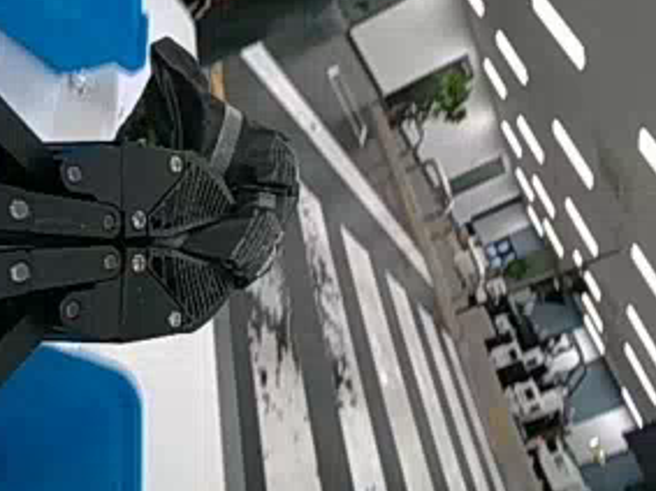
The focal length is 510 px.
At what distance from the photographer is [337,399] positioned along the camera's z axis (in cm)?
261.4

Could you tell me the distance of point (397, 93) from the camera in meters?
7.998

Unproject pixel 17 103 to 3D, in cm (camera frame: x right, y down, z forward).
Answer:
(-26.2, -12.2, 46.3)

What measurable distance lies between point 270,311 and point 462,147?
21.587ft

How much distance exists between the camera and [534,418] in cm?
749.5

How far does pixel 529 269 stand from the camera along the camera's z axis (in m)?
8.074

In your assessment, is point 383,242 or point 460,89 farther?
point 460,89

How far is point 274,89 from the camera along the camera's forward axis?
4.117 metres

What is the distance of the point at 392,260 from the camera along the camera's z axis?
5283 millimetres

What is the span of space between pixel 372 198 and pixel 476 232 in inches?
139.47

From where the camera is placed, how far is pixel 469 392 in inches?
229.68

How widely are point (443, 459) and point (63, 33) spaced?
4002mm

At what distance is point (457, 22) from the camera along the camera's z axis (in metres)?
7.455

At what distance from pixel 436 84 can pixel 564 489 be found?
6.463m

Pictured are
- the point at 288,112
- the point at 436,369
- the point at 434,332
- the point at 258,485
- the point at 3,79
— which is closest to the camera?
the point at 3,79

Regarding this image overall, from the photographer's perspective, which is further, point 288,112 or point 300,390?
point 288,112

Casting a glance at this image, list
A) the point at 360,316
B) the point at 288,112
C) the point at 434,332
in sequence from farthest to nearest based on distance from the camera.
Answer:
1. the point at 434,332
2. the point at 288,112
3. the point at 360,316

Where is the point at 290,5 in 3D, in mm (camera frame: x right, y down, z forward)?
(-122, -827, 1745)

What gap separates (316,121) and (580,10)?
2.606 meters

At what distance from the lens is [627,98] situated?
401.1 centimetres

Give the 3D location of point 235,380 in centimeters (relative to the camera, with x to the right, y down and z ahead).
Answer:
(-33.0, 49.6, 190.5)

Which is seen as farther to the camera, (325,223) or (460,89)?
(460,89)

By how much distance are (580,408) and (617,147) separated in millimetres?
4601
